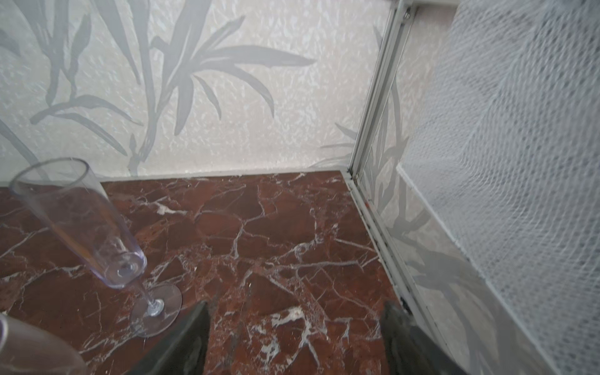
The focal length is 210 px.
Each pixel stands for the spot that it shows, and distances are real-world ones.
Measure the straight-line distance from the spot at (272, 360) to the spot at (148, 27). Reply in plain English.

Straight line: 55.1 centimetres.

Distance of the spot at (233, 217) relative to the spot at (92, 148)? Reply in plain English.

That's roughly 38.3 centimetres.

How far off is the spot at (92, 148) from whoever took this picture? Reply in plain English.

I'd estimate 50.3 centimetres.

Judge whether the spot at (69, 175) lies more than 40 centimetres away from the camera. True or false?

false

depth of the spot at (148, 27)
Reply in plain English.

Its depth is about 37.9 centimetres.

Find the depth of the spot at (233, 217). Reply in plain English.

Around 45.6 centimetres.

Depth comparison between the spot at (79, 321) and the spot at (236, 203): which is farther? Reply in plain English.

The spot at (236, 203).

